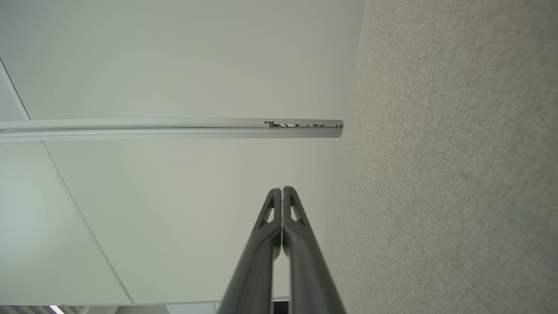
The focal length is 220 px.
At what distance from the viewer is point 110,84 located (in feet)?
1.641

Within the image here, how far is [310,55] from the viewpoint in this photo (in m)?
0.504

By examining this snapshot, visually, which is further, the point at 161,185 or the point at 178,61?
the point at 161,185

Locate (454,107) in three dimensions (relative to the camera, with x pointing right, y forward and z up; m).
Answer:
(0.126, 0.151, 0.049)

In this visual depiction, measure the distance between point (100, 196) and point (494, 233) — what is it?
851 mm

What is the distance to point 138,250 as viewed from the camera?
754 millimetres

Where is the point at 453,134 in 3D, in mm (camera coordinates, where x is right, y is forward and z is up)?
(125, 151, 29)

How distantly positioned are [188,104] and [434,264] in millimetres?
563

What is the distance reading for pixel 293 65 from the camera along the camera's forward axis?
19.96 inches

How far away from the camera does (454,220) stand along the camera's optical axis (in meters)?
0.148

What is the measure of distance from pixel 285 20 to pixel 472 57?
433mm

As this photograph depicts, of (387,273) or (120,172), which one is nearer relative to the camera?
(387,273)

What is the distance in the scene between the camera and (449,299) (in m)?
0.148

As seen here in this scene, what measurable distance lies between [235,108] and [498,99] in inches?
19.80

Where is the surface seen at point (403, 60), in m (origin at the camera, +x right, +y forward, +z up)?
(0.127, 0.215, 0.117)

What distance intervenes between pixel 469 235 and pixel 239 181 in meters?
0.565

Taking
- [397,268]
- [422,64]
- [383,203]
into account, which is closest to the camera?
[422,64]

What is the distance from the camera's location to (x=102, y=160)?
0.596 m

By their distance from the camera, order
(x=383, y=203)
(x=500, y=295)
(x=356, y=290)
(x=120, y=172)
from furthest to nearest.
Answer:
(x=120, y=172)
(x=356, y=290)
(x=383, y=203)
(x=500, y=295)

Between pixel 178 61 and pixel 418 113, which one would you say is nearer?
pixel 418 113

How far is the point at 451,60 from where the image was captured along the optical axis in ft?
0.504

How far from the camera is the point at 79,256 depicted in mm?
766

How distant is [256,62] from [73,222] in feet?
2.585
